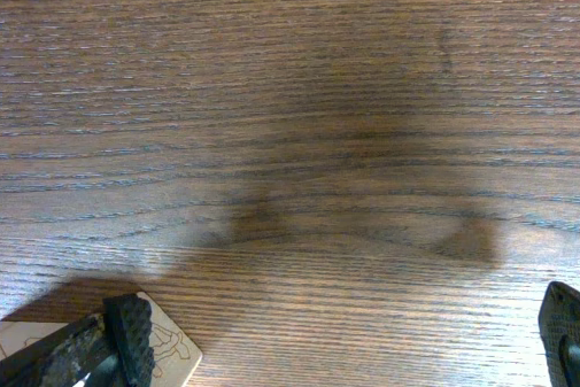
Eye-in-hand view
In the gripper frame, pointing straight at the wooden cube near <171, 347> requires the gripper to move down.
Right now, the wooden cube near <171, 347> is 2.3 inches from the gripper tips.
